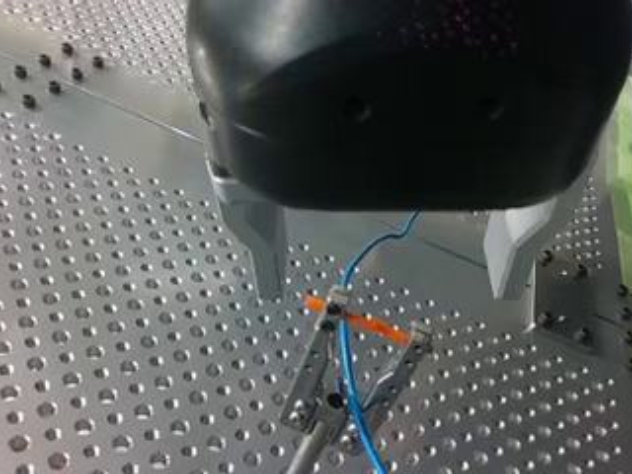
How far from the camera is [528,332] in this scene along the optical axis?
436 millimetres

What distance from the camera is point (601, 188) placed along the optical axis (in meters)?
0.646

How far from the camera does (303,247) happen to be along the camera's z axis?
441 millimetres

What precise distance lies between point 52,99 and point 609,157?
0.607m

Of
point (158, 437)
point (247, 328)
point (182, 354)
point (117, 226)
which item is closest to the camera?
point (158, 437)

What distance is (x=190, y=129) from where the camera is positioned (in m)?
0.510

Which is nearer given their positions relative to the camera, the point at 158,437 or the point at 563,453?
the point at 158,437

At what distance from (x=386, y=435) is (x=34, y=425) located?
0.593 ft

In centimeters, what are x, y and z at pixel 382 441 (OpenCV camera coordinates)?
(3.7, 11.6, 33.5)

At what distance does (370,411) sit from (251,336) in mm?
182

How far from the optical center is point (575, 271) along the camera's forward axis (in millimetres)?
504

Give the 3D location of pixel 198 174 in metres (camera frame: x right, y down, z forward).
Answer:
(-0.090, -0.048, 0.467)

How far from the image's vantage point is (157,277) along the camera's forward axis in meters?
0.378

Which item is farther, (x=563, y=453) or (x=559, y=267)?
(x=559, y=267)

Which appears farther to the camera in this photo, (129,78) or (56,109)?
(129,78)

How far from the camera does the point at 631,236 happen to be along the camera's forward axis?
58.7cm

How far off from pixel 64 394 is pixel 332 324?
7.57 inches

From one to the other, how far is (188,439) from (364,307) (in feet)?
0.504

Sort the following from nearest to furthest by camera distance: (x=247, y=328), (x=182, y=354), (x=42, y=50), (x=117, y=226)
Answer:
(x=182, y=354) < (x=247, y=328) < (x=117, y=226) < (x=42, y=50)

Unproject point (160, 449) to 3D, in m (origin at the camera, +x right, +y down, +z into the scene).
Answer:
(-0.076, 0.104, 0.296)

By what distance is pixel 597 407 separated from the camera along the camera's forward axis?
0.399 meters

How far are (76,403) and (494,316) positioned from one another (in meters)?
0.287

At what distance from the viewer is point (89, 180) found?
0.429m
